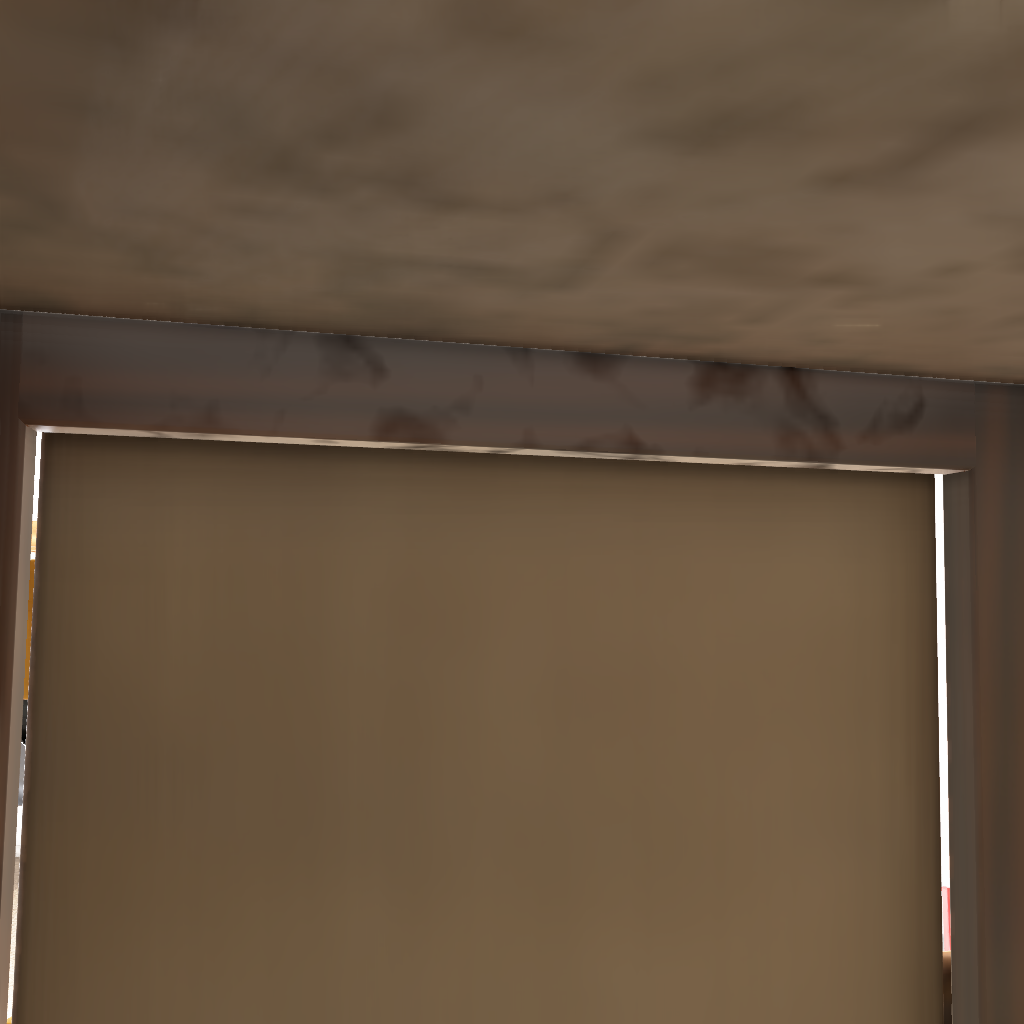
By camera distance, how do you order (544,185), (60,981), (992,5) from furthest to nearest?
1. (60,981)
2. (544,185)
3. (992,5)

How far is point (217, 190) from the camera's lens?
204mm

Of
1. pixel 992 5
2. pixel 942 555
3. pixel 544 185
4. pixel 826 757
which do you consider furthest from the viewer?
pixel 942 555

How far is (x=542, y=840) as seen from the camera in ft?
1.125

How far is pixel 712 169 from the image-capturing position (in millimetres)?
190

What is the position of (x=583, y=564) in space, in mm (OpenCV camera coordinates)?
(26, 19, 353)

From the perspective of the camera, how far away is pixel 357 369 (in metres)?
0.319

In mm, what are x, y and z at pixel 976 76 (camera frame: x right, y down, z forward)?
(73, -68, 154)

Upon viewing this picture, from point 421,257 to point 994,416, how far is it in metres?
0.247

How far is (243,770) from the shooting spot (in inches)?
12.64

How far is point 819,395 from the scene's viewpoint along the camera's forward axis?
14.10 inches

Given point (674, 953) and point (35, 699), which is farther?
point (674, 953)

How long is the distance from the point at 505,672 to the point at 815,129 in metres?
0.219

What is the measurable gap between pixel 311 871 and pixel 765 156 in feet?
0.850

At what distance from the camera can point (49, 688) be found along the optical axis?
30.9 cm

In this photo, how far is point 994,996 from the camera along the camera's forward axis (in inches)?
14.11

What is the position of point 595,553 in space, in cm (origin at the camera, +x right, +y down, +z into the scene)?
(3.0, 1.5, 35.5)

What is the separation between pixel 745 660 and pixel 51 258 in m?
0.264

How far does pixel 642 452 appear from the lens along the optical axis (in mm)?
341

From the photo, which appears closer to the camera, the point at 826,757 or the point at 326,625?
the point at 326,625

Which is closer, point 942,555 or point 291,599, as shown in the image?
point 291,599

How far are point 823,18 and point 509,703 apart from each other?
0.250 m

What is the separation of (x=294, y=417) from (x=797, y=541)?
19.3 cm
